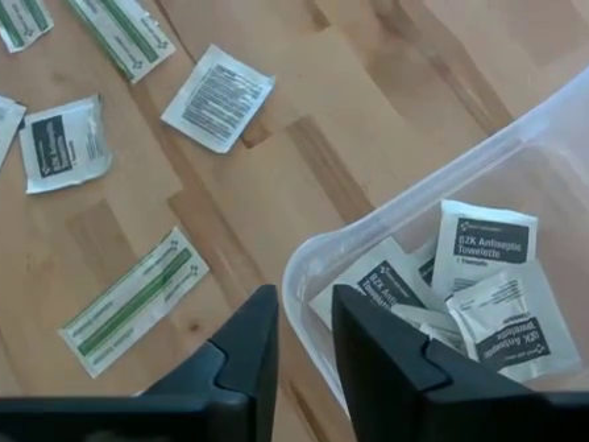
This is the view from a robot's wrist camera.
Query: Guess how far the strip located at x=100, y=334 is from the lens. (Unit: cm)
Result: ~24.0 centimetres.
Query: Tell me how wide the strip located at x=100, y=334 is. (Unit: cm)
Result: ~3.3 centimetres.
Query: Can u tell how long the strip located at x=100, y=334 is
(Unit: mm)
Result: ~89 millimetres.
